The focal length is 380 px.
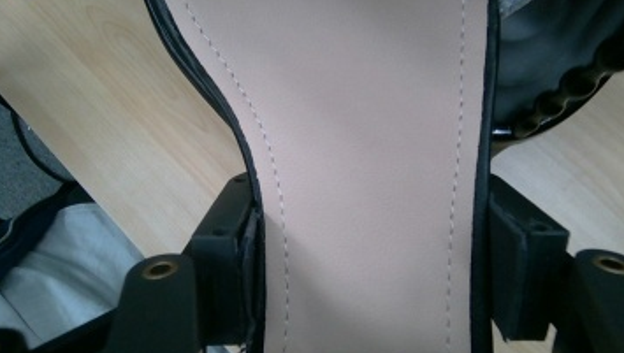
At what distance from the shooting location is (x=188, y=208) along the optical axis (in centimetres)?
36.9

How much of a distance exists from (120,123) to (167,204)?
0.328ft

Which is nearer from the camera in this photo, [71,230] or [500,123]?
[500,123]

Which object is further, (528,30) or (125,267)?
(125,267)

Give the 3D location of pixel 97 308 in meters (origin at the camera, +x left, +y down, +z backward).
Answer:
(0.206, 0.127, -0.377)

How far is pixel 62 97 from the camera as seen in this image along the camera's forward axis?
1.322 feet

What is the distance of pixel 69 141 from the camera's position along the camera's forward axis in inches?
15.47

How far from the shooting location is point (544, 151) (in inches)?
13.80

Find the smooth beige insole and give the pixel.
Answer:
[370, 132]

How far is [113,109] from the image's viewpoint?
0.395 m

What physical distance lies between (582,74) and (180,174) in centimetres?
33.0

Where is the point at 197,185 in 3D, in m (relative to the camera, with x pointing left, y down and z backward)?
(0.109, 0.008, -0.373)

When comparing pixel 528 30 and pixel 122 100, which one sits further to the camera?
pixel 122 100

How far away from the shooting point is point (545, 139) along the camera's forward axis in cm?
35.2

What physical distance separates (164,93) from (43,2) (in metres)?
0.185

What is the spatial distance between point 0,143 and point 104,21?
0.977m

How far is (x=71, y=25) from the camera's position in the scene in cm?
41.8

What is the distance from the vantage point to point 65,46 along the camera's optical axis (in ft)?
1.358
